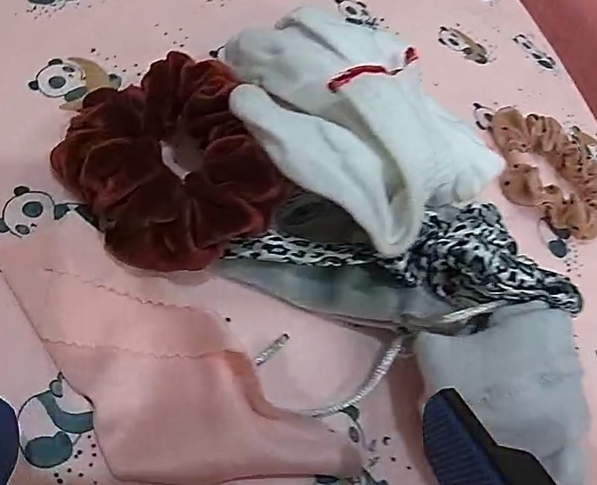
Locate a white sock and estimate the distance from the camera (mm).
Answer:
[352, 119], 166 mm

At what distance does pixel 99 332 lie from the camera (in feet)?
0.504

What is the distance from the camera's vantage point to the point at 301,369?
0.169 metres

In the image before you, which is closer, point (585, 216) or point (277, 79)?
point (277, 79)

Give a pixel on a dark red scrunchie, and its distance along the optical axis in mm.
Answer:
[161,162], 162 mm

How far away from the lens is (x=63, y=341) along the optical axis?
0.487 feet

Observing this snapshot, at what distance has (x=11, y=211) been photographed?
16.3 centimetres

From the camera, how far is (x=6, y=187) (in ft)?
0.550

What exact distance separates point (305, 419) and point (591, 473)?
4.92 inches

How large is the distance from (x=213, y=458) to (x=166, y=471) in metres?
0.014

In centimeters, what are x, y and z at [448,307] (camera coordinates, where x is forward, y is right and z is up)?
(17.3, 4.9, -2.1)

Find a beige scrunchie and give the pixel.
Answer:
(550, 171)

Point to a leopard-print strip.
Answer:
(439, 255)

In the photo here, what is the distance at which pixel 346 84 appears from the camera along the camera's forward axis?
16.5 centimetres

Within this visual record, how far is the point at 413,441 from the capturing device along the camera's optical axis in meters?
0.168

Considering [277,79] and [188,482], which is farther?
[277,79]

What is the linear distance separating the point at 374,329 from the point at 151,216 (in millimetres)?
84

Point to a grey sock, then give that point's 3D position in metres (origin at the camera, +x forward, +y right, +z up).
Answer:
[519,375], at (0.141, 0.062, -0.036)

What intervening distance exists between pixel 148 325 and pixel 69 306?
0.025 metres

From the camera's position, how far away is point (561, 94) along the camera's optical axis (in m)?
0.324

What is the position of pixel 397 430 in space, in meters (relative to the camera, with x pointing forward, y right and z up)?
(0.168, 0.033, -0.060)
